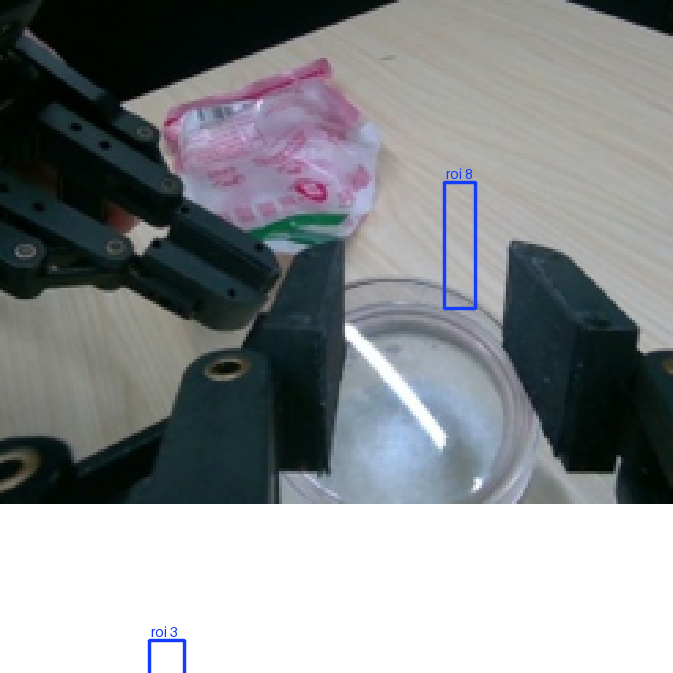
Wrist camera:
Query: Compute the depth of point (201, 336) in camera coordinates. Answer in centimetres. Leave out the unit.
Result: 29.9
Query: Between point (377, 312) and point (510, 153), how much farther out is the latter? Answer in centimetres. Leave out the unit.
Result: 19.3
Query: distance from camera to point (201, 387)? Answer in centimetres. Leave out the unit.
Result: 6.7
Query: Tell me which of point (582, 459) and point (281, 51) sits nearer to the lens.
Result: point (582, 459)
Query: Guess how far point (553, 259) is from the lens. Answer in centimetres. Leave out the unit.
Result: 9.2
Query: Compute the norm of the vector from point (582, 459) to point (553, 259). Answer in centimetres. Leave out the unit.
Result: 3.4
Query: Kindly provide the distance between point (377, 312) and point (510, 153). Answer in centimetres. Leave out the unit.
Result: 24.1
